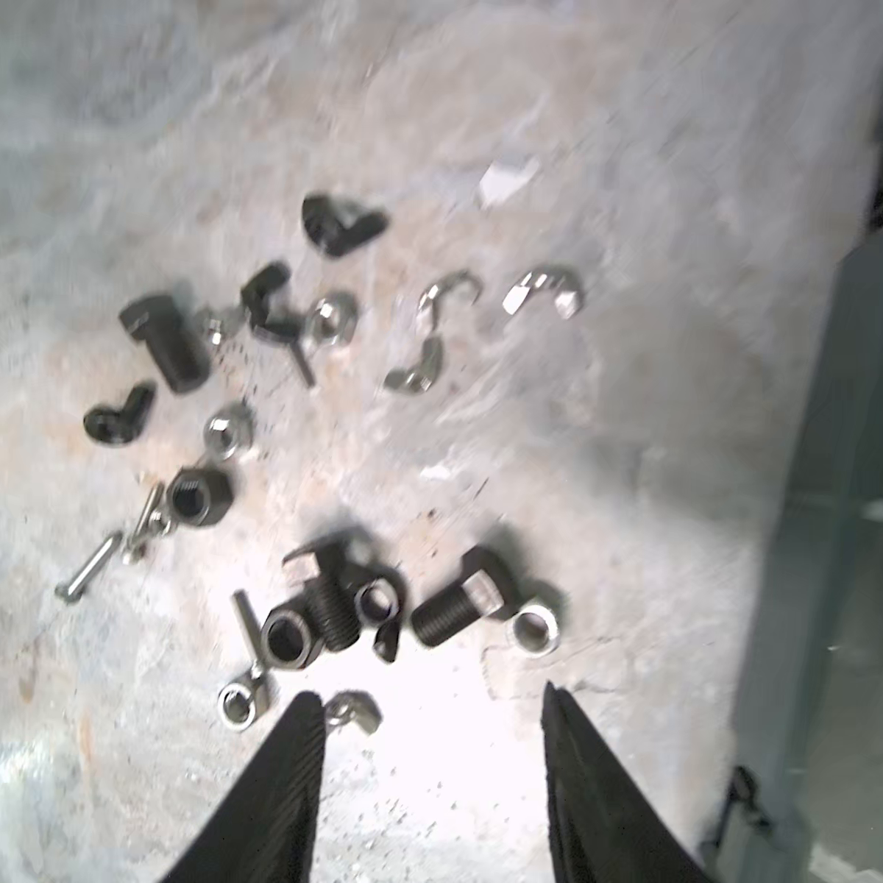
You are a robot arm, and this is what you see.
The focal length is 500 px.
Operator: Please say distance from gripper finger tip until the silver nut at pixel [533, 630].
(a) 0.9 inches (b) 0.4 inches (c) 1.9 inches (d) 4.2 inches
Robot: (d) 4.2 inches
Operator: From fingertips to the black nut at pixel [199, 488], what's the distance?
(a) 6.4 inches (b) 1.7 inches (c) 3.3 inches (d) 12.2 inches
Robot: (a) 6.4 inches
